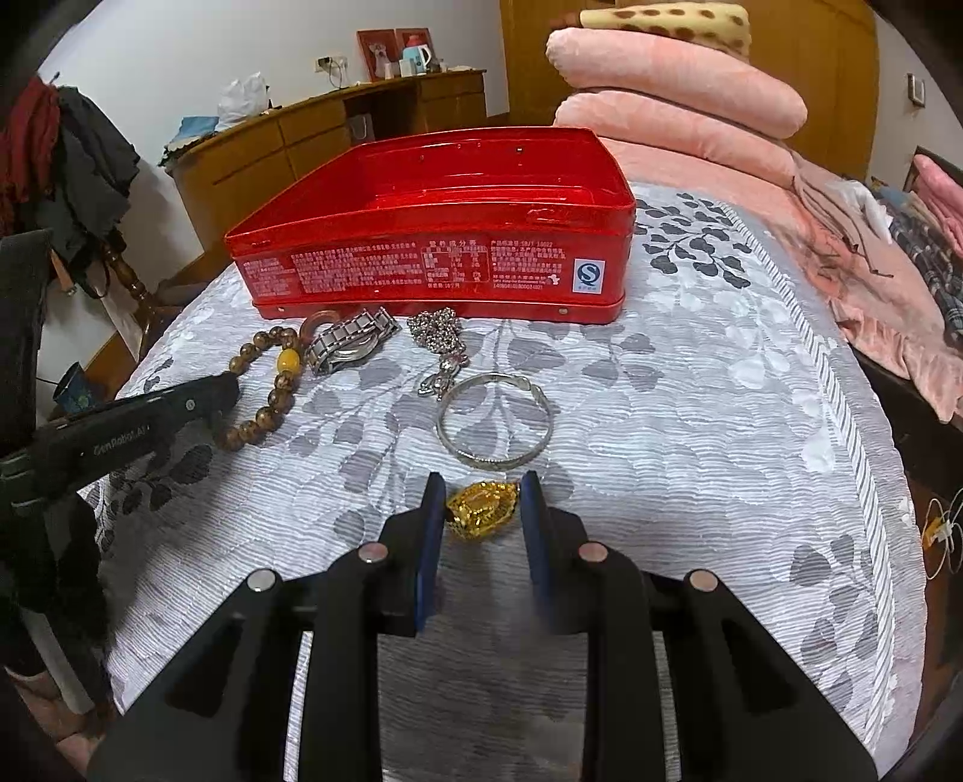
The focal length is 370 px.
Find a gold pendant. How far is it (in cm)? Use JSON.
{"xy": [481, 512], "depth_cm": 11.9}
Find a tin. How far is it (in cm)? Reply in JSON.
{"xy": [421, 270], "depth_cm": 18.2}
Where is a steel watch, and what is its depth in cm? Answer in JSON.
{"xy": [349, 346], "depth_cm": 18.2}
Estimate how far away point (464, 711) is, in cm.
8.3
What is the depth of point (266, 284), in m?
0.201
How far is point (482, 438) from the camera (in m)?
0.150
